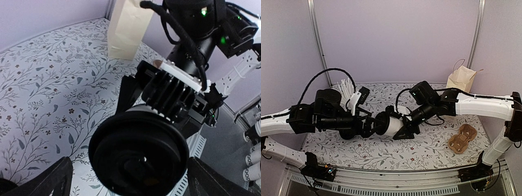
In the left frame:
How big is the gap between the gripper tips and the round black lid at (139,157), in centimeters? Round it. 1cm
